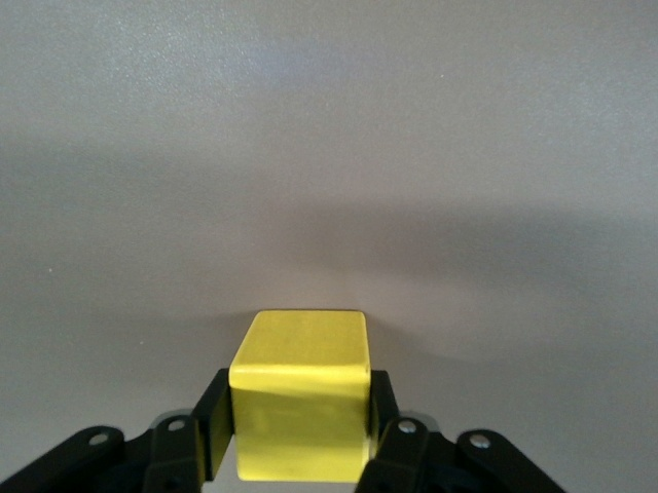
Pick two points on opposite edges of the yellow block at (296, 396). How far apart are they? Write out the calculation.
True size ~ 4.8 cm
Edges: (231, 396), (369, 396)
Size in pixels = 369 - 231 = 138 px
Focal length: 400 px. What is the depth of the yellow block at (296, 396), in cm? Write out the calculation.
Distance = focal length * true size / size in pixels = 400 * 4.8 / 138 = 13.9 cm
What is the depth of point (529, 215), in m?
0.166
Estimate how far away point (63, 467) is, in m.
0.097
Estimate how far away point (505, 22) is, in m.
0.148
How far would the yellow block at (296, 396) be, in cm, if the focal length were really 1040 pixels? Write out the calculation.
Distance = focal length * true size / size in pixels = 1040 * 4.8 / 138 = 36.2 cm
